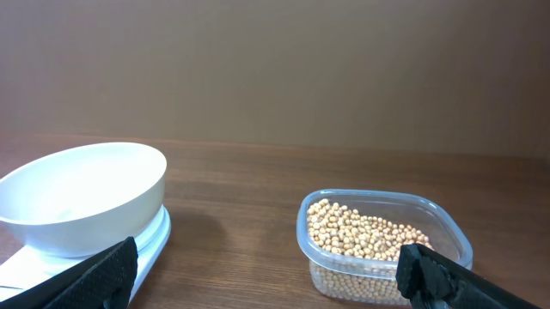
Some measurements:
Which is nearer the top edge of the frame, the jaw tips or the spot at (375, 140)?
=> the spot at (375, 140)
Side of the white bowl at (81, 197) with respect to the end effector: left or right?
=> left
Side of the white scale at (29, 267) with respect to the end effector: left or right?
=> left
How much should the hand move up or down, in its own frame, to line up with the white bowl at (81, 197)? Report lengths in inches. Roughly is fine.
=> down: 5
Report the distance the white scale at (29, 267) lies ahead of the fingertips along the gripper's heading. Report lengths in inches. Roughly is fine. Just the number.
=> 5
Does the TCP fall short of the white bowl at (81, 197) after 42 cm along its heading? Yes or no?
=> no
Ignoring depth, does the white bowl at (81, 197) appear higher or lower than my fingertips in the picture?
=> higher
